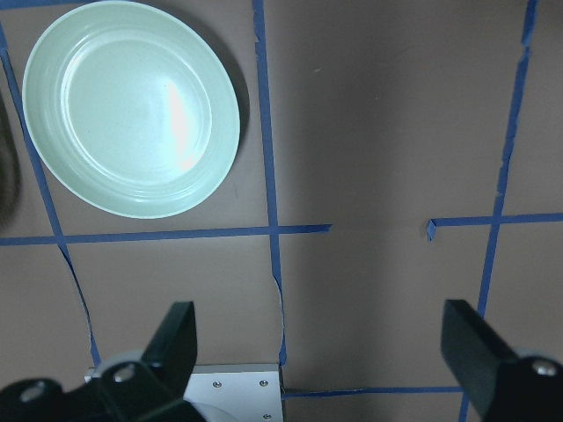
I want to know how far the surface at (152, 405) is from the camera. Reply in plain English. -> I'd say 83 mm.
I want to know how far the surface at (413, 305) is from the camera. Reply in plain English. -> I'd say 486 mm.
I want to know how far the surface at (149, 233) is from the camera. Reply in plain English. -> I'd say 452 mm.
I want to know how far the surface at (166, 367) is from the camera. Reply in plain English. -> I'd say 111 mm.
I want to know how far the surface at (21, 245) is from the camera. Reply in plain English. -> I'd say 461 mm.
